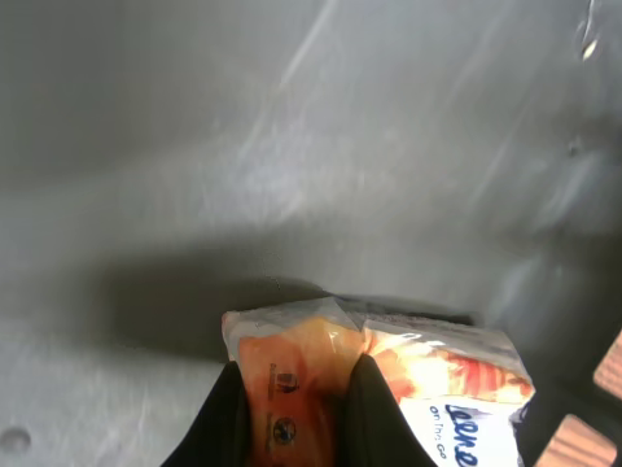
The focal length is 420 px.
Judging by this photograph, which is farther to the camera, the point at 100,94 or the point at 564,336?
the point at 564,336

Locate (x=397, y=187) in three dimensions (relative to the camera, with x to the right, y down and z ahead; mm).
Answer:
(21, -11, 105)

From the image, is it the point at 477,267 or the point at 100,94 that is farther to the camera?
the point at 477,267

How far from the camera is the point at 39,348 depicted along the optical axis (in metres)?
0.09

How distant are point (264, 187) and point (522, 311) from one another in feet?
0.26

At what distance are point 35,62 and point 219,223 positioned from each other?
0.05 meters

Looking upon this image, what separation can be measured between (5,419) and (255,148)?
0.09 meters

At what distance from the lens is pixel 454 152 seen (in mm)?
107

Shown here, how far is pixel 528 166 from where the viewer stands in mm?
113

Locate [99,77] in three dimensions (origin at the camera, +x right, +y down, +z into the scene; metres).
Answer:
(-0.044, -0.032, 0.084)

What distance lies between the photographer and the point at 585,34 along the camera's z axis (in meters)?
0.11

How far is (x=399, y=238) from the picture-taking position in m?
0.11

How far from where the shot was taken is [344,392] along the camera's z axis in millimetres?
78

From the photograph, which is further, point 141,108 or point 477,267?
point 477,267

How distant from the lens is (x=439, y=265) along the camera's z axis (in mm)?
113

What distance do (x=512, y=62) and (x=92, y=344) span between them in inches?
4.78

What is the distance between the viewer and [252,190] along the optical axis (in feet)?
0.32

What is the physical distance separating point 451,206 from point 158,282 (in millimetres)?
75

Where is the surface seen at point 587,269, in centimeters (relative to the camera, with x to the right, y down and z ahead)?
(7.3, 0.9, 11.6)

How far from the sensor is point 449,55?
102 millimetres

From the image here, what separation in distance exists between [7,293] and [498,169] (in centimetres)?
12.0
